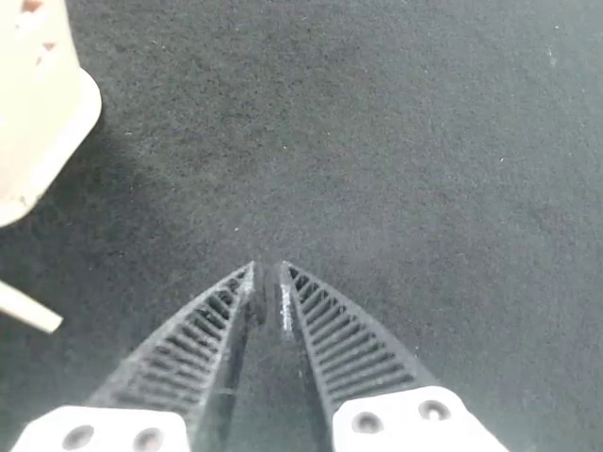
> how far is it the spot at pixel column 95, row 166 to the spot at pixel column 236, row 88
a) 2.7 inches
b) 5.8 inches
a) 2.7 inches
> how far is it the spot at pixel column 577, row 430 to the spot at pixel column 100, row 293
a) 8.1 inches
b) 4.5 inches
a) 8.1 inches
> how far is it the spot at pixel column 36, row 217 to the spot at pixel column 132, row 319
a) 1.2 inches
b) 1.9 inches
b) 1.9 inches
> At what distance from the camera does the spot at pixel column 454, row 377 appear?
a) 14.9 inches
b) 7.0 inches
b) 7.0 inches
> Please tell me the depth of the spot at pixel column 100, row 293 as seen from the camera.
a) 4.0 inches
b) 5.8 inches
c) 12.7 inches
d) 8.6 inches
b) 5.8 inches
> between the spot at pixel column 95, row 166 and the spot at pixel column 236, row 88 which is further from camera
a) the spot at pixel column 95, row 166
b) the spot at pixel column 236, row 88
b) the spot at pixel column 236, row 88
> Report the depth value at the spot at pixel column 132, row 319.
a) 3.0 inches
b) 5.9 inches
b) 5.9 inches
> Estimate how far from the lens the spot at pixel column 36, row 217 is.
a) 5.9 inches
b) 2.2 inches
c) 3.6 inches
a) 5.9 inches
